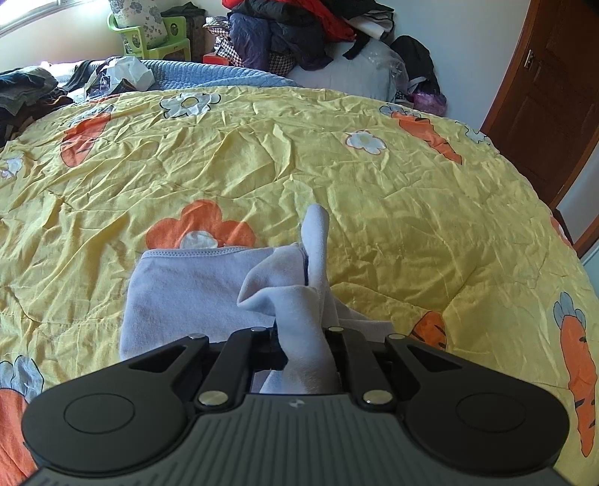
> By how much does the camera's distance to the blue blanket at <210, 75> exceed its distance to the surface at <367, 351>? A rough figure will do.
423 mm
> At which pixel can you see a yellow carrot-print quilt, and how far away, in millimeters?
<299, 157>, 329 mm
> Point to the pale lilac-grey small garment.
<187, 295>
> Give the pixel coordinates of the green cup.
No green cup in view
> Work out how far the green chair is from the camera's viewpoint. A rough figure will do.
1334 mm
